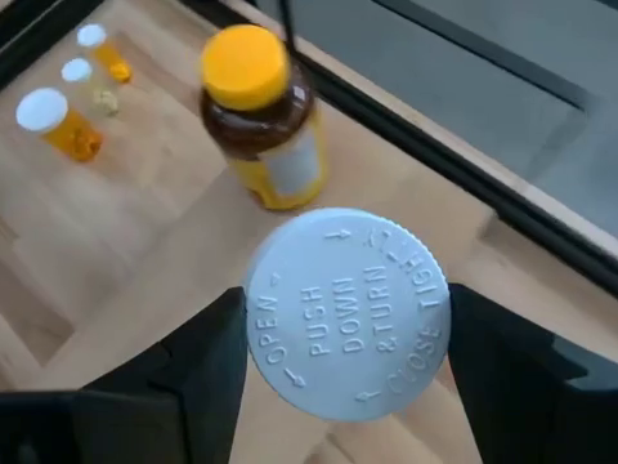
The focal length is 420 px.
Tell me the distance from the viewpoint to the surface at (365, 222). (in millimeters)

approx. 101 mm

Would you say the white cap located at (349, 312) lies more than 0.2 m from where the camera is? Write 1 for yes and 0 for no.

0

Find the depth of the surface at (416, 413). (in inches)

approx. 12.5 in

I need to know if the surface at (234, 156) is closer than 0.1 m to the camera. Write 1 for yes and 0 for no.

0

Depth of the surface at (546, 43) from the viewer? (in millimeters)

approx. 1301 mm

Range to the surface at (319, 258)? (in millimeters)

approx. 100 mm

